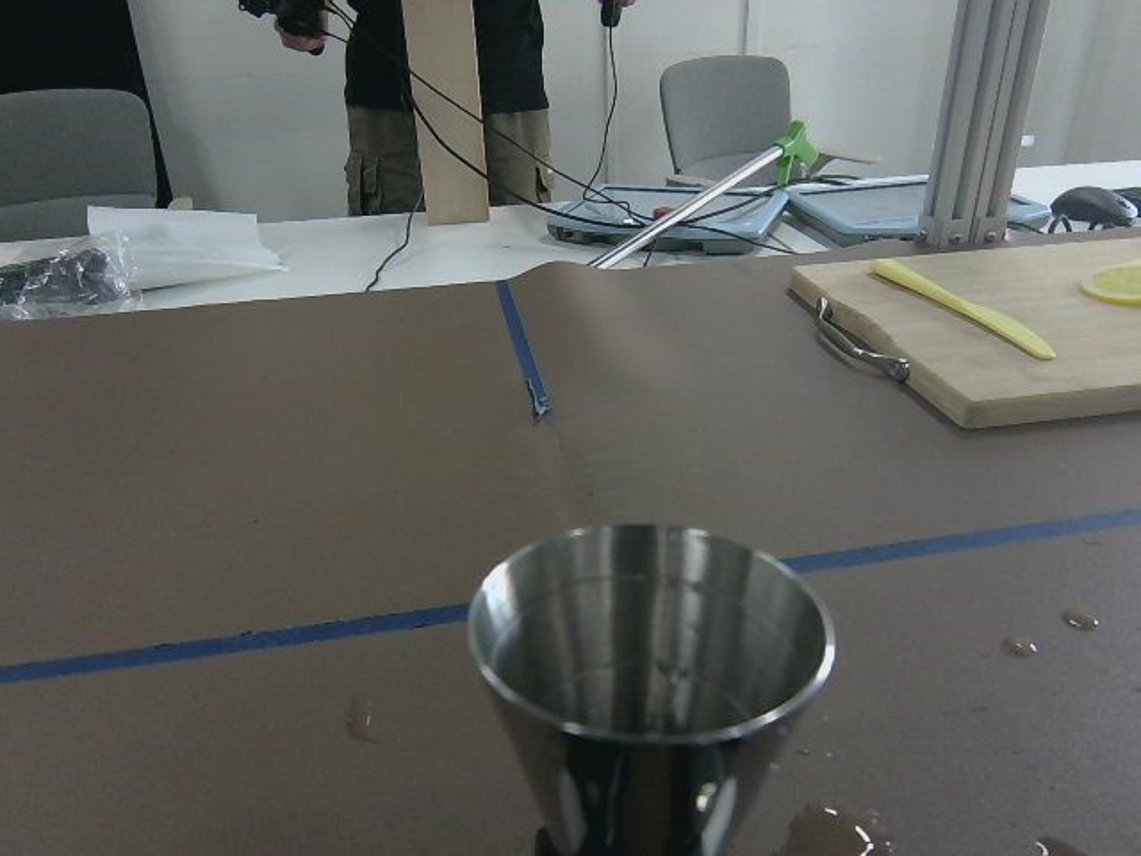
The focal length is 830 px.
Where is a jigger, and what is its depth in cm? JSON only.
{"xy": [651, 658], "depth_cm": 21.3}
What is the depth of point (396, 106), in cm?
149.0
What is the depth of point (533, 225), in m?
1.223
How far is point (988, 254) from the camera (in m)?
0.638
